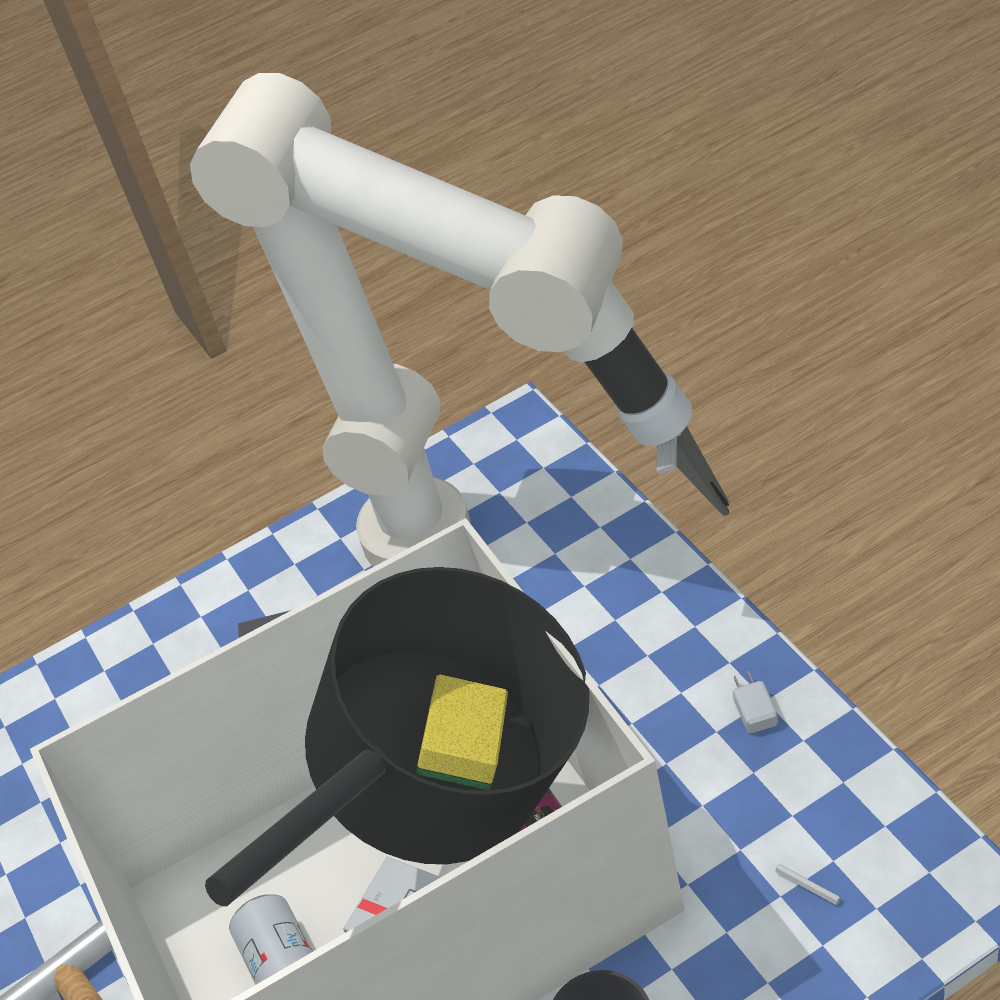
Range to the sponge located at (463, 732)?
a. 1.29 m
b. 1.99 m
c. 0.83 m
a
Distance of the plug located at (755, 706) from the lens?
a. 0.87 m
b. 2.46 m
c. 4.14 m
d. 1.47 m
d
How far away from the viewer does the pot located at (393, 714) sit?
a. 0.64 m
b. 0.30 m
c. 1.34 m
c
What depth would a depth sensor at the camera report for pixel (827, 539)?
a. 2.66 m
b. 5.35 m
c. 1.32 m
d. 10.77 m
a
How far is pixel (534, 461) from me, looking through this camera?
a. 1.75 m
b. 5.55 m
c. 3.12 m
a
quick q: pixel (455, 207) under 0.7 m from the cam?
a. Yes
b. No
b
How far from the camera would you say pixel (358, 842) is?
a. 2.45 m
b. 1.47 m
b
